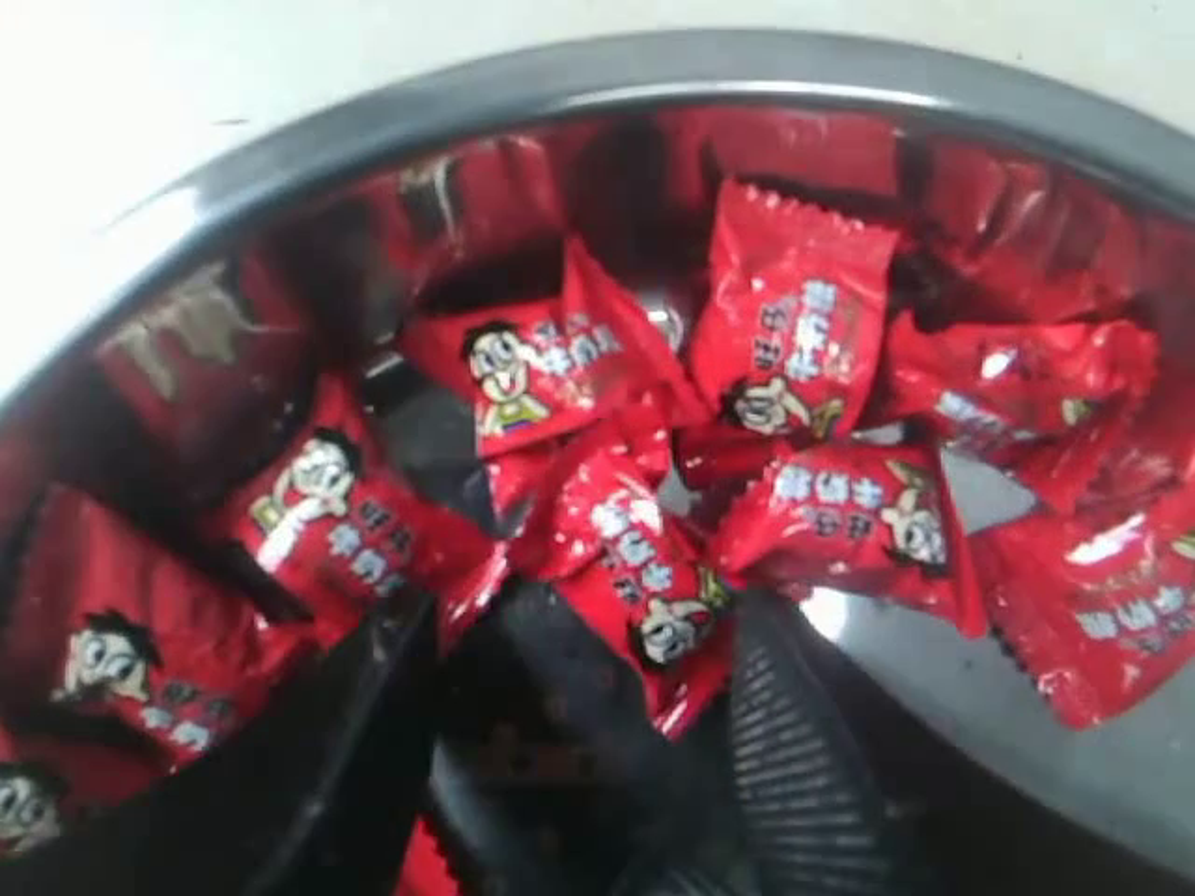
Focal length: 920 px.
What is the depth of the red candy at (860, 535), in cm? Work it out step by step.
Physical span ≈ 1.9 cm
Edge pixels: (847, 588), (884, 447)
Apparent span = √((884 - 847)² + (588 - 447)²) = 146 px
Depth = focal length · physical span / apparent span = 920 · 1.9 / 146 = 12.0 cm
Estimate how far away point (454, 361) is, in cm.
12.1
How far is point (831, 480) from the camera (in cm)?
11.8
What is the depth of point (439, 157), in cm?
10.5
